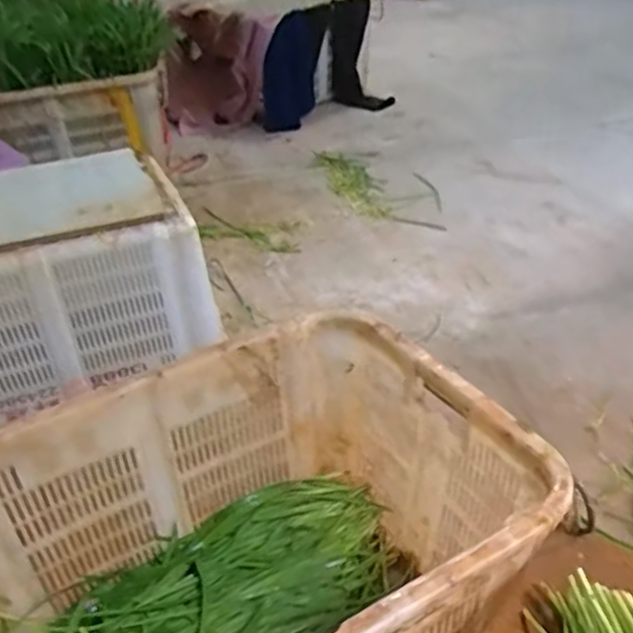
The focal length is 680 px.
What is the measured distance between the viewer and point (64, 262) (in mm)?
1280

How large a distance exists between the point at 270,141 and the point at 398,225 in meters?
0.974

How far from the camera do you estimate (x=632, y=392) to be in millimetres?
1372

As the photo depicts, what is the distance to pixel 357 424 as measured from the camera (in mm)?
1060

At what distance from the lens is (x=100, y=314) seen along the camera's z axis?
133.0 centimetres

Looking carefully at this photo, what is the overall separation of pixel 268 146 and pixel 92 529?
213.2 cm

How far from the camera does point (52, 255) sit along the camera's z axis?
49.75 inches

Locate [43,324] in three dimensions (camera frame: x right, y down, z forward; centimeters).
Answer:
(-51.2, 1.9, 129.7)

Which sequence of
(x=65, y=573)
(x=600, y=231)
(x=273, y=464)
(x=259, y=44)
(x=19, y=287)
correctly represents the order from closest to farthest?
(x=65, y=573)
(x=273, y=464)
(x=19, y=287)
(x=600, y=231)
(x=259, y=44)

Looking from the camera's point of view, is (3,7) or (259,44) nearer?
(3,7)

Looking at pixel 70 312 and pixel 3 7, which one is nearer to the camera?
pixel 70 312

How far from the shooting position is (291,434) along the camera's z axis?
3.522 feet

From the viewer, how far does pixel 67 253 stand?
127.2cm

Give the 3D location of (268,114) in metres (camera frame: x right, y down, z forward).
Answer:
(-0.192, -0.793, 2.872)

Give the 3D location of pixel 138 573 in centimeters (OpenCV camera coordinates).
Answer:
(-26.7, 38.3, 98.1)

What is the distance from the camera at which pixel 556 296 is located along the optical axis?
1.640m

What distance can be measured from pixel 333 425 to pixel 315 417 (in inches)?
1.63

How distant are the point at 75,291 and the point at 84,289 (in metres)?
0.017

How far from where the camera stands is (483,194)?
2250mm

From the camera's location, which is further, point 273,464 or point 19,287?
point 19,287

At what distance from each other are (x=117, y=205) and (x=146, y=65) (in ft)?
3.560

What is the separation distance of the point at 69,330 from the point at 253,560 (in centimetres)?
60.9

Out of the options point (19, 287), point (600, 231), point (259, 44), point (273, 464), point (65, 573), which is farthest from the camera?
point (259, 44)
